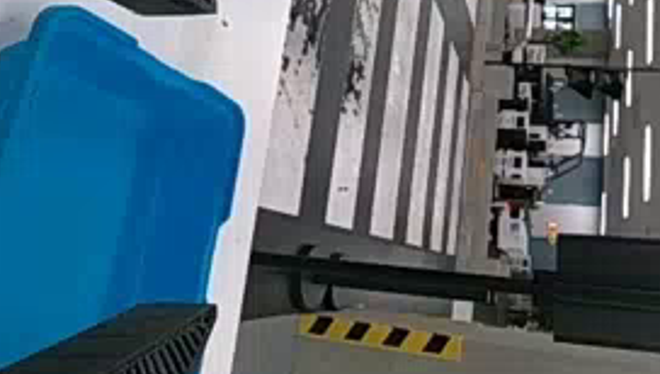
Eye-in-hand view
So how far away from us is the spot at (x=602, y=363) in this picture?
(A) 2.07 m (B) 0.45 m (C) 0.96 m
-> (A)
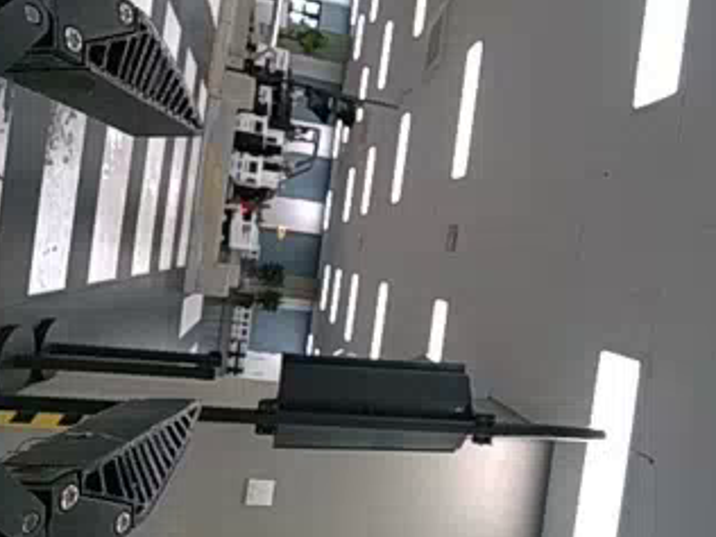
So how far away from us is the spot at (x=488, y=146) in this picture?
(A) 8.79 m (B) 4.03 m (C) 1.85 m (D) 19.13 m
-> (B)
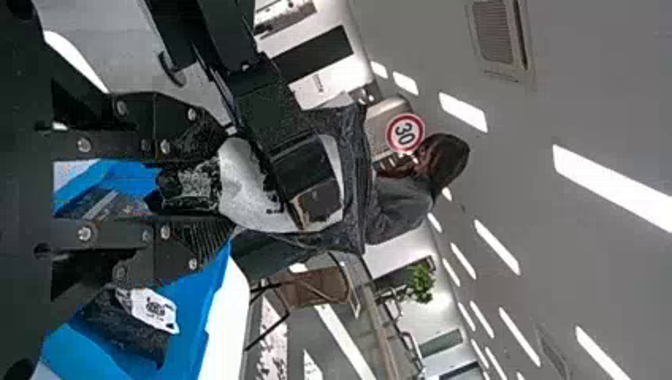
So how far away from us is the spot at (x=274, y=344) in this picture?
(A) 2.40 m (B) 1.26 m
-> (A)
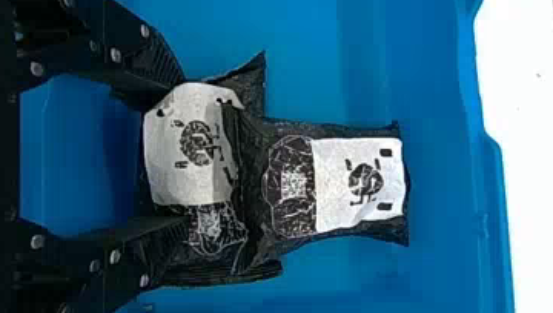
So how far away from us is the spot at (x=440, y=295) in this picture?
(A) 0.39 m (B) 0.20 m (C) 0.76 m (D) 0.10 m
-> (B)
